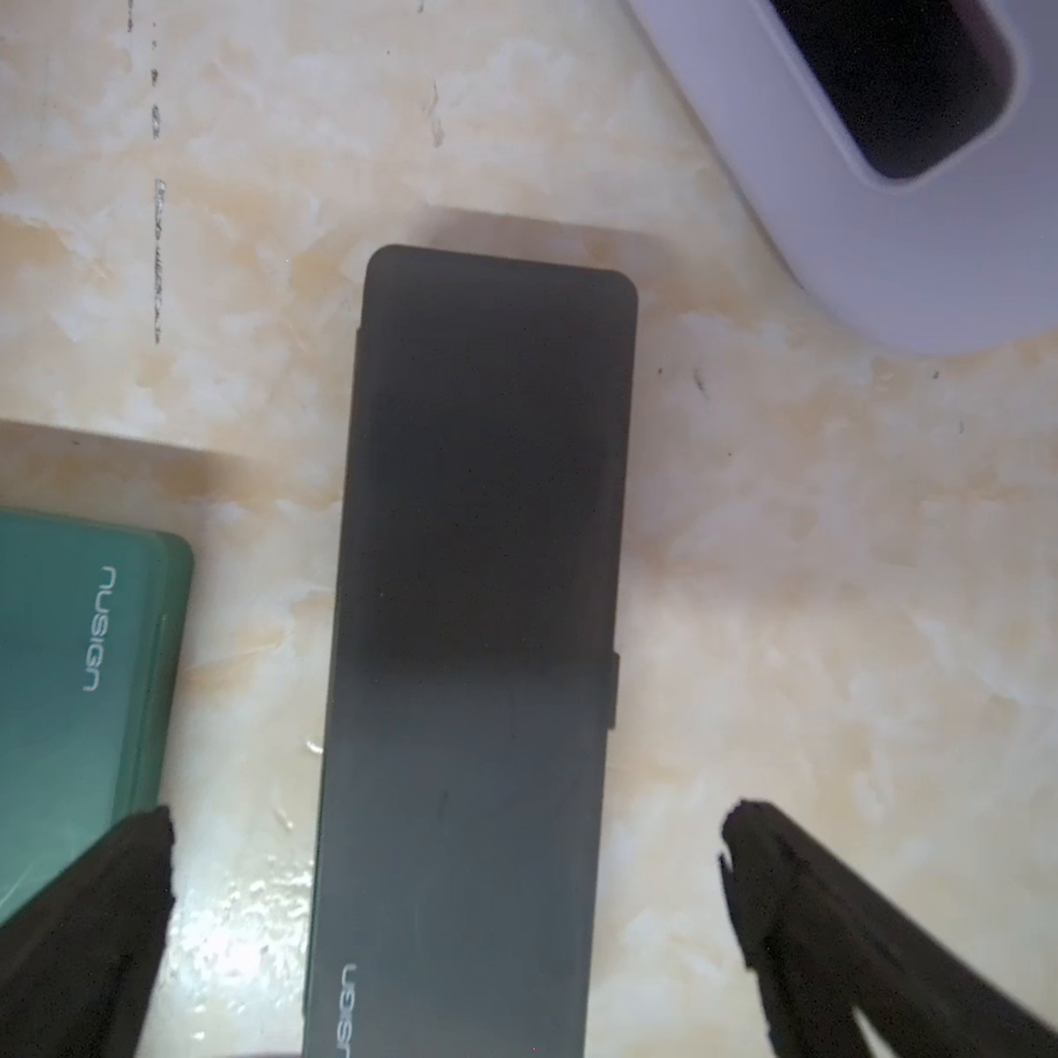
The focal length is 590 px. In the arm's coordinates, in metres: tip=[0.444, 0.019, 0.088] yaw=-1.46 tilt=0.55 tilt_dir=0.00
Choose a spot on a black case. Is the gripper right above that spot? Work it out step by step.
Black case: pixel (469, 718)
Spot straight below the gripper: (431, 763)
Gap right in the picture ≈ 0.009 m
Gap up in the picture ≈ 0.010 m
Picture right, in the arm's axes = (cos(yaw), sin(yaw)) = (cos(-1.46), sin(-1.46)) = (0.111, -0.994)
Picture up, in the arm's axes = (-sin(yaw), cos(yaw)) = (0.994, 0.111)
Move = gap right × picture right + gap up × picture up = 0.009 × (0.111, -0.994) + 0.010 × (0.994, 0.111) = (0.011, -0.008) m
Target = tip + move = (0.444, 0.019) + (0.011, -0.008) = (0.455, 0.011) m
Distance to move = √(0.011² + (-0.008)²) = 0.014 m
Lined up (within 0.02 m)? 0.014 < 0.02, so yes
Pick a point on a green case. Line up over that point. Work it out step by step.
Green case: pixel (11, 619)
Spot straight below the gripper: (431, 763)
Gap right in the picture ≈ -0.099 m
Gap up in the picture ≈ 0.032 m
Picture right, in the arm's axes = (cos(yaw), sin(yaw)) = (cos(-1.46), sin(-1.46)) = (0.111, -0.994)
Picture up, in the arm's axes = (-sin(yaw), cos(yaw)) = (0.994, 0.111)
Move = gap right × picture right + gap up × picture up = -0.099 × (0.111, -0.994) + 0.032 × (0.994, 0.111) = (0.021, 0.102) m
Target = tip + move = (0.444, 0.019) + (0.021, 0.102) = (0.465, 0.121) m
Distance to move = √(0.021² + 0.102²) = 0.104 m
Already lined up (within 0.02 m)? 0.104 ≥ 0.02, so no
